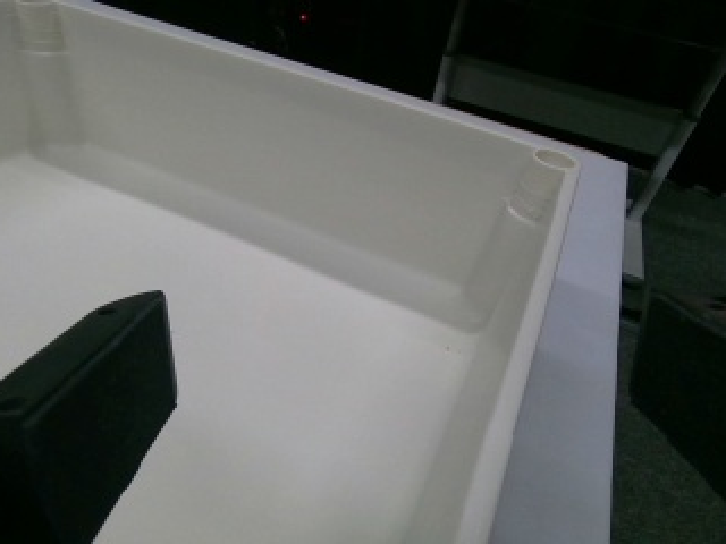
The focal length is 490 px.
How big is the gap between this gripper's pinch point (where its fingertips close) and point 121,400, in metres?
0.060

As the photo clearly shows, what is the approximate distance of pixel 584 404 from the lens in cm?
20.8

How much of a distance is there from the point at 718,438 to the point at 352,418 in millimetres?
127

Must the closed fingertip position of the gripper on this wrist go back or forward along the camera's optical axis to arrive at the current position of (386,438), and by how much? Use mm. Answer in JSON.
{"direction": "forward", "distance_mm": 67}

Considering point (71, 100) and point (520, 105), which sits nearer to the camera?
point (71, 100)

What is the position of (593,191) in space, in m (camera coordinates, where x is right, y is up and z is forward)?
(0.173, 0.061, 0.370)

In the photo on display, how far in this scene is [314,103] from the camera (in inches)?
9.07

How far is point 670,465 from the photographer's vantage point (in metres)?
1.043

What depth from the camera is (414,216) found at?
9.36 inches

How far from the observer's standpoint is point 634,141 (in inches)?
68.14

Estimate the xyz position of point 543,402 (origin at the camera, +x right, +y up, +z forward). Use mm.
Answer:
(75, -54, 206)

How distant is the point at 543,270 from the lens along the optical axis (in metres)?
0.133

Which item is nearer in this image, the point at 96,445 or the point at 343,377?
the point at 96,445

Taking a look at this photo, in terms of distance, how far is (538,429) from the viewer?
0.641 feet

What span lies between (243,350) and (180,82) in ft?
0.487

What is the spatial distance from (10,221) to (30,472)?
0.232 m

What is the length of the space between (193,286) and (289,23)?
212.8cm

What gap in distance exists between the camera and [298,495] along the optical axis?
0.158 m

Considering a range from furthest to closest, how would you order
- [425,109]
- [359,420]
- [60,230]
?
[60,230], [425,109], [359,420]

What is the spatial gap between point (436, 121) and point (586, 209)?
0.186m

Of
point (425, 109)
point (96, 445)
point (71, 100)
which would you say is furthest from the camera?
point (71, 100)

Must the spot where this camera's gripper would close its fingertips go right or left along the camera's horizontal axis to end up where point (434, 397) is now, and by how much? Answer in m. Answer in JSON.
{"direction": "right", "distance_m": 0.020}

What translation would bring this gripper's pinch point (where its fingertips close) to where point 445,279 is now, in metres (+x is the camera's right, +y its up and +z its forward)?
(0.033, 0.003, 0.135)

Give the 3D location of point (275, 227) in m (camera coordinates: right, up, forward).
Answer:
(-0.047, 0.024, 0.267)

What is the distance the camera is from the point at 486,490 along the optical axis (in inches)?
3.20

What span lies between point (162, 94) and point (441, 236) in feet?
0.548

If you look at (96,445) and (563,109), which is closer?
(96,445)
